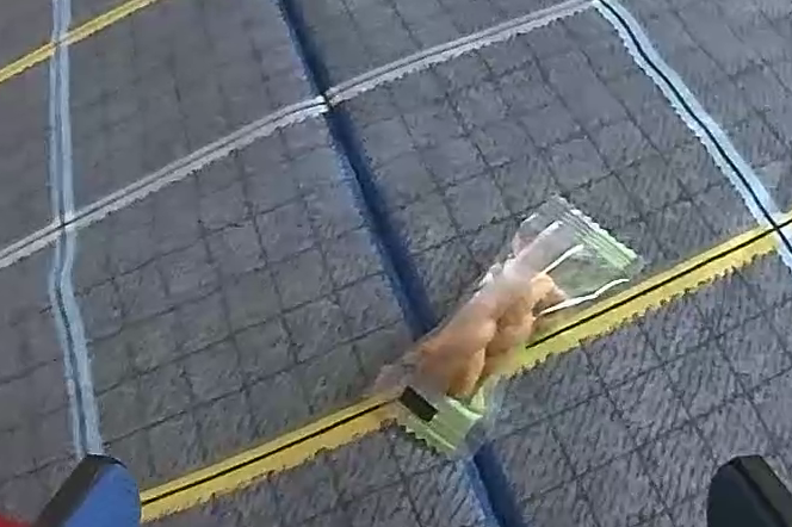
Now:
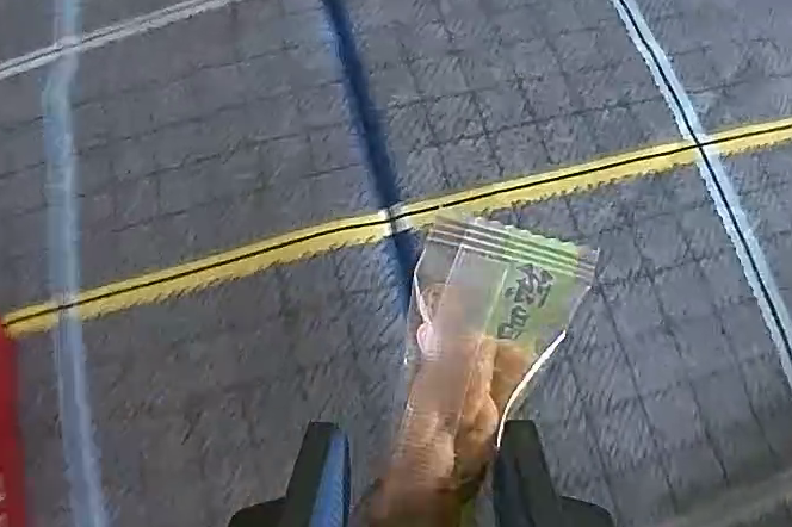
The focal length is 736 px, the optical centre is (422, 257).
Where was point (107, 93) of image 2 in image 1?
[117, 271]
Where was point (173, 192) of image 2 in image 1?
[200, 379]
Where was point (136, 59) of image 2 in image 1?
[142, 229]
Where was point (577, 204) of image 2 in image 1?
[653, 326]
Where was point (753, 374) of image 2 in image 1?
out of view
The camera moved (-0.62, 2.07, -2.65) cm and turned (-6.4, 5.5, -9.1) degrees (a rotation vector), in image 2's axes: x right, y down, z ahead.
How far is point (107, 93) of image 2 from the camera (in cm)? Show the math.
Same point in image 1: (117, 271)
Lens distortion: too large to triangulate
Depth ≈ 23.7 cm
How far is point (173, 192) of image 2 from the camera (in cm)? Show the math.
Same point in image 1: (200, 379)
Lens distortion: too large to triangulate
Depth ≈ 21.9 cm
